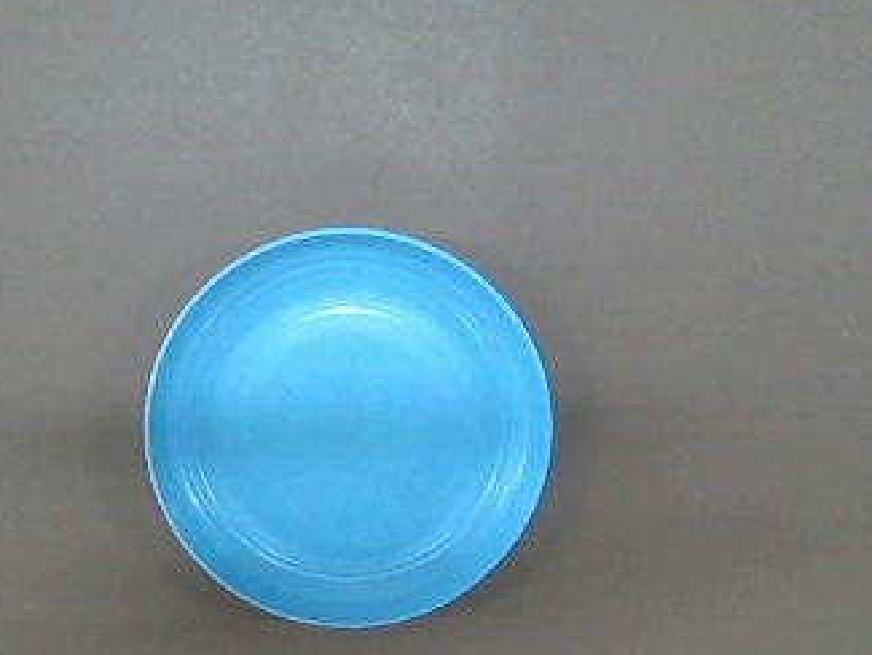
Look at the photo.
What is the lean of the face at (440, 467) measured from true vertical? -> 87°
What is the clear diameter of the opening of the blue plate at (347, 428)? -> 185 mm
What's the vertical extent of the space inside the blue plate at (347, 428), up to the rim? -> 20 mm
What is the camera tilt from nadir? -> 8°
